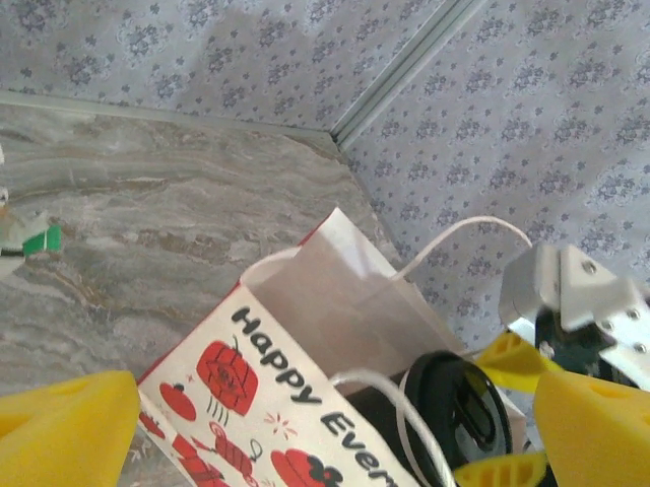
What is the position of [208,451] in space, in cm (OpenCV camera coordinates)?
(-9.5, 16.3, 31.0)

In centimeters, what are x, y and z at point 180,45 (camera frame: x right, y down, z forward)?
(-20.7, -27.6, 54.7)

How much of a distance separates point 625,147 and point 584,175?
65mm

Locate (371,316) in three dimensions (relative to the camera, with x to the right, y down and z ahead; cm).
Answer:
(3.2, 5.7, 31.3)

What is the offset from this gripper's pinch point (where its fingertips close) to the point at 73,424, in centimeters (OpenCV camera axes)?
(-4.8, -0.2, -2.1)

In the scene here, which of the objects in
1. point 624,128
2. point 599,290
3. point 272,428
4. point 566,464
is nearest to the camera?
point 566,464

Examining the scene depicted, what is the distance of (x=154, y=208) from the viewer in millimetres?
510

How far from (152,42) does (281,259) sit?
44.2 centimetres

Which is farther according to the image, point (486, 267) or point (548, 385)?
point (486, 267)

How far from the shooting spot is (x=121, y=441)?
0.286 feet

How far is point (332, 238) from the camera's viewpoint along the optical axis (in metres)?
0.288

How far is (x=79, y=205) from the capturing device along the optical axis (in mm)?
450

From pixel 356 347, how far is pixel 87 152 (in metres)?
0.413

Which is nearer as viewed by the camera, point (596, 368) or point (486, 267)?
point (596, 368)

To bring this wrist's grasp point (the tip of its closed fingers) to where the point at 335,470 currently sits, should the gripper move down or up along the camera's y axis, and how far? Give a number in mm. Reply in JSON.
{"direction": "down", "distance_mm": 96}

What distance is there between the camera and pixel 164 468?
1.205ft

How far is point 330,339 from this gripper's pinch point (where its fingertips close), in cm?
24.4

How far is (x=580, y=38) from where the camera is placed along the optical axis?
62.3cm

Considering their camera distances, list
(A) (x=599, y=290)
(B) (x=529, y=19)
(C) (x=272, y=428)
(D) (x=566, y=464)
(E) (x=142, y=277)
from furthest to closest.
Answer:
(B) (x=529, y=19) > (E) (x=142, y=277) > (C) (x=272, y=428) > (A) (x=599, y=290) > (D) (x=566, y=464)

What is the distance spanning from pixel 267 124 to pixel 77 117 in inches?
13.48

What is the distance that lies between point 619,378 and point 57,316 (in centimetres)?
43.7

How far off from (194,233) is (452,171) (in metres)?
0.514

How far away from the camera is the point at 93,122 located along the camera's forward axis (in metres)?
0.522

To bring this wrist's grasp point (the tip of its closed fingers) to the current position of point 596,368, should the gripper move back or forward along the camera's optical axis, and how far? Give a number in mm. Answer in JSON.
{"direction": "forward", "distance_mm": 57}

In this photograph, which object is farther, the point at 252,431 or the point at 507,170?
the point at 507,170

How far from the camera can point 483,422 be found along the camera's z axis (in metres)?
0.238

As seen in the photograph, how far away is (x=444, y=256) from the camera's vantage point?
82.3 cm
